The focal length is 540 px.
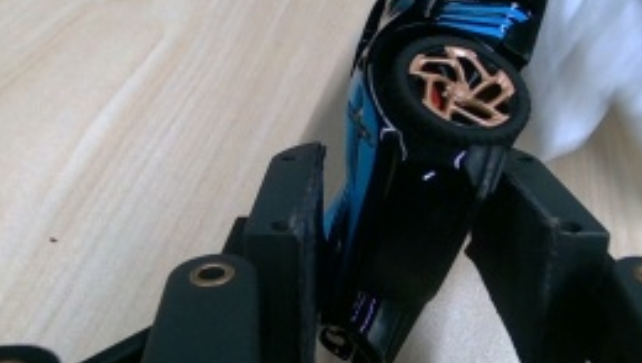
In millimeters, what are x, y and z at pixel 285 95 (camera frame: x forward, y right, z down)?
(162, -11, -26)

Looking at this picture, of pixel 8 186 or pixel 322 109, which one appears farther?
pixel 322 109

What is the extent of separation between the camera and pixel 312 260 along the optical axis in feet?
0.266

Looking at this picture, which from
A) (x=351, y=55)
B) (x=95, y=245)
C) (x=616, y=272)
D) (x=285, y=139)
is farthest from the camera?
(x=351, y=55)

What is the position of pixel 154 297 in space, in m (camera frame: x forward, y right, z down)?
(0.126, -0.038, 0.026)

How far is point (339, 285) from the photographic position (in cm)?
8.9

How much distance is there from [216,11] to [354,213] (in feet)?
0.400

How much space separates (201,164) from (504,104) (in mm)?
91

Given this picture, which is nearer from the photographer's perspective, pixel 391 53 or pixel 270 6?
pixel 391 53

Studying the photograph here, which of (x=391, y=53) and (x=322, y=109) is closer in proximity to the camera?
(x=391, y=53)

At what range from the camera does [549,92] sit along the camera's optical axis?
0.423ft

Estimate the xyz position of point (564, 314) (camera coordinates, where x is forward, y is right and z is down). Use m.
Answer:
(0.074, 0.034, 0.019)

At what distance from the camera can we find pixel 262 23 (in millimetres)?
179

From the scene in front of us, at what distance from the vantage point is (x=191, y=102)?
0.518ft

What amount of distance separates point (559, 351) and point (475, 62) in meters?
0.044

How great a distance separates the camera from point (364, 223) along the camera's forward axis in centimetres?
8.3

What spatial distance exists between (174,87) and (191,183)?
1.38 inches

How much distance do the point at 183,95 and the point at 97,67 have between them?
28 mm

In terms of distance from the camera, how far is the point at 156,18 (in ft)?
0.580

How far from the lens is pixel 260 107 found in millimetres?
159

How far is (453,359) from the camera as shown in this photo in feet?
0.399

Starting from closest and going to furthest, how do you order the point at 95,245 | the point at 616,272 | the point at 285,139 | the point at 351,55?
the point at 616,272 < the point at 95,245 < the point at 285,139 < the point at 351,55
